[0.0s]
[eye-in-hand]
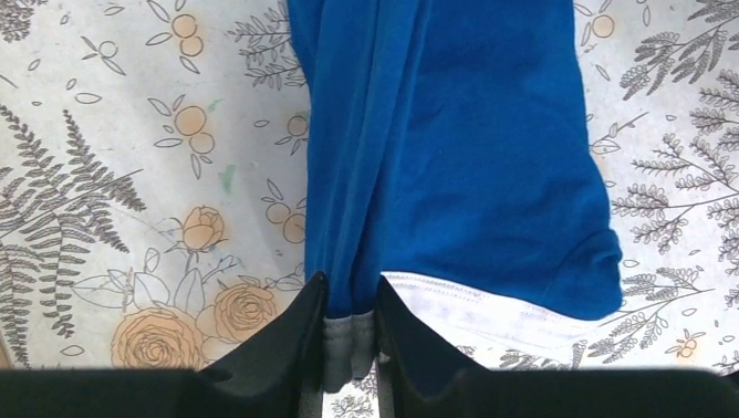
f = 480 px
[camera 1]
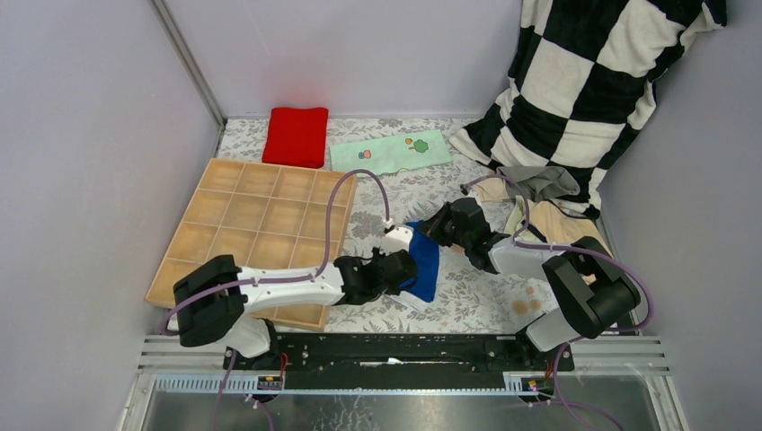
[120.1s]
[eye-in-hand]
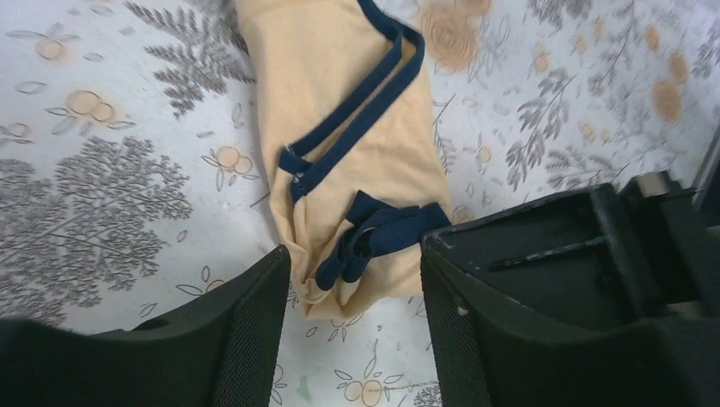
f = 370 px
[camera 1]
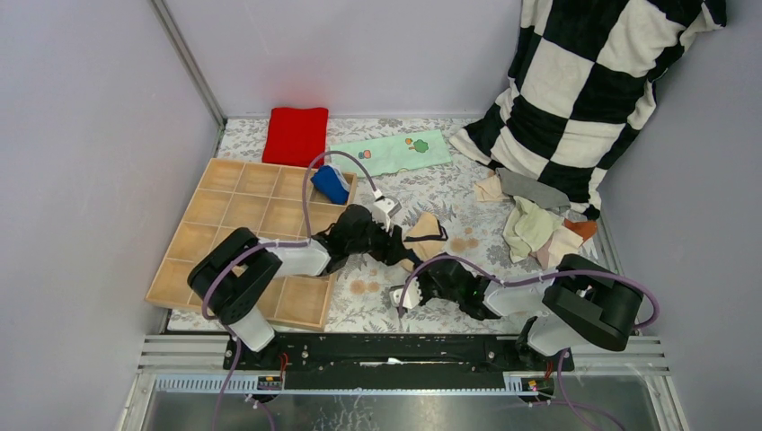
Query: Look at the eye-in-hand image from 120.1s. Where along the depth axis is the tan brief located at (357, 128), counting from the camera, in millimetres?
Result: Around 162mm.
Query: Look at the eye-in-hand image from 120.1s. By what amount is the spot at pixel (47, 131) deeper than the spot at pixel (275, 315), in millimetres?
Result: It's 23mm farther away.
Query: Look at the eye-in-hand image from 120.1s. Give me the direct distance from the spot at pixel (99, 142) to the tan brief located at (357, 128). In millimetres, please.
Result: Approximately 108mm.
